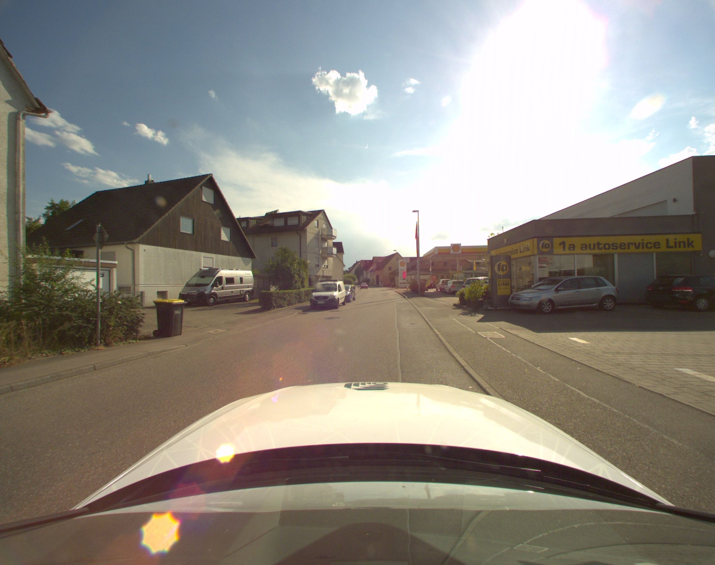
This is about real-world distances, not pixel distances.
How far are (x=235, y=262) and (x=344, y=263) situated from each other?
105ft

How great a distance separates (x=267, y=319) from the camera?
11888 mm

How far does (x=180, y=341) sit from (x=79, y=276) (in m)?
2.88

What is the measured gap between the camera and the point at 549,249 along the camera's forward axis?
13.0m

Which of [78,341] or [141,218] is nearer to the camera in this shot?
[78,341]

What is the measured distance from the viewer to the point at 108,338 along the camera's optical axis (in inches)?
257

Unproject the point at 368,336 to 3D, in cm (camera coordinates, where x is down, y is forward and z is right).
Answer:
(159, 780, 19)

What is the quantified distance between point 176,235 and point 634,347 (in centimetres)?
2343

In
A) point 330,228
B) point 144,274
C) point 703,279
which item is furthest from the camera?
point 330,228

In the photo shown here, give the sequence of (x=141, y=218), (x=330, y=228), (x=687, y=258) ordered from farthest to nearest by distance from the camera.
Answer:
(x=330, y=228) > (x=141, y=218) > (x=687, y=258)

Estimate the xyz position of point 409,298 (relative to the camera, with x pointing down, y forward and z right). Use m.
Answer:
(1.58, 24.98, 4.38)

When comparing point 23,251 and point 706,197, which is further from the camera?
point 706,197

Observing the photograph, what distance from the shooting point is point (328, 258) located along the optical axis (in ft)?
138

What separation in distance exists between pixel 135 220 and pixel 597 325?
25368 millimetres

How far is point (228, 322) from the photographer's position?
35.4 feet

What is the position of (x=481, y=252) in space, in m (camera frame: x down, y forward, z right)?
(-3.27, 31.49, 14.01)

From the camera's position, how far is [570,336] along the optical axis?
6854mm

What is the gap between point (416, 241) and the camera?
30.0 m

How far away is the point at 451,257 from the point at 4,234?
3601 centimetres

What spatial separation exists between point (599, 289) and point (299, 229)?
3112 cm

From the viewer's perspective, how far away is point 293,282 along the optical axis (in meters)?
21.0

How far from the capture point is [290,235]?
120 feet

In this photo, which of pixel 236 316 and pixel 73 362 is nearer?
pixel 73 362
